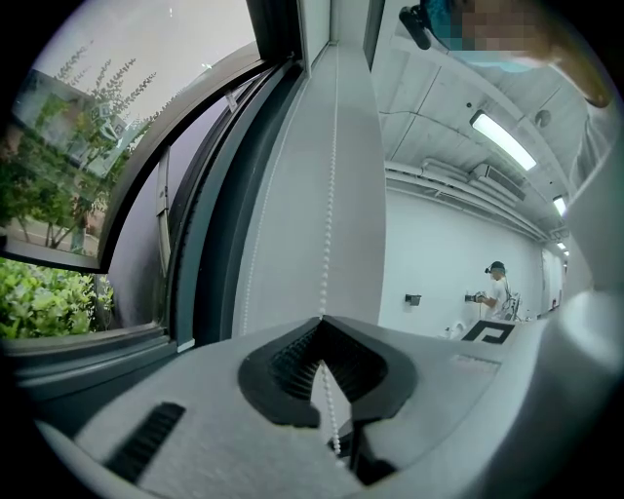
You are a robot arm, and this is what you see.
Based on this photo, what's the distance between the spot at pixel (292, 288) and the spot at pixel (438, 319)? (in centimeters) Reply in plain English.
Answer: The distance from the spot at pixel (292, 288) to the spot at pixel (438, 319) is 226.1 centimeters.
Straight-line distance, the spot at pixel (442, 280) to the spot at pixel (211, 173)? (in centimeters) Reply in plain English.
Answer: The distance separating the spot at pixel (442, 280) and the spot at pixel (211, 173) is roughly 236.8 centimeters.
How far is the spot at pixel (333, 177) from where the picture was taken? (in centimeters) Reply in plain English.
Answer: The spot at pixel (333, 177) has a depth from the camera of 24.4 centimeters.
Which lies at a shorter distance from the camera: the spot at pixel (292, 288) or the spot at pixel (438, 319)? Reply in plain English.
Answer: Between the spot at pixel (292, 288) and the spot at pixel (438, 319), the lens is nearest to the spot at pixel (292, 288).
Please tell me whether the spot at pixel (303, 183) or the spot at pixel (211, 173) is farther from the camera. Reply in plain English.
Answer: Given the spot at pixel (303, 183) and the spot at pixel (211, 173), the farther one from the lens is the spot at pixel (303, 183).
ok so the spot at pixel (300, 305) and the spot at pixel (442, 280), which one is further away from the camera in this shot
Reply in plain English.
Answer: Between the spot at pixel (300, 305) and the spot at pixel (442, 280), the greater distance from the camera belongs to the spot at pixel (442, 280).
